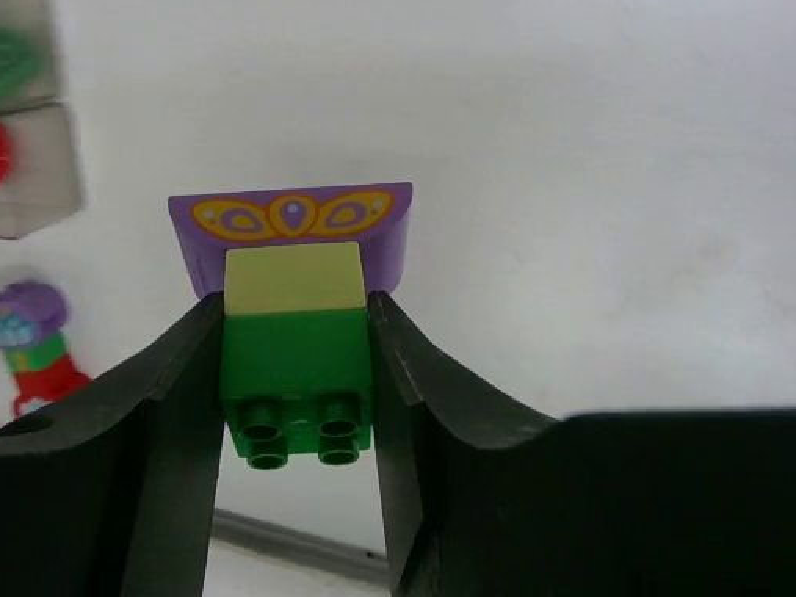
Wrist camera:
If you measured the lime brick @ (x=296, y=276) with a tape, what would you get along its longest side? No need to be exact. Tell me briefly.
Looks like 30 mm.
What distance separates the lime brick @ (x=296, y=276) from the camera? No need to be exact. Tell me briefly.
I'd say 138 mm.
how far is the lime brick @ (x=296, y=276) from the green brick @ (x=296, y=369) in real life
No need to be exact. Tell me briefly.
Best guess: 22 mm.
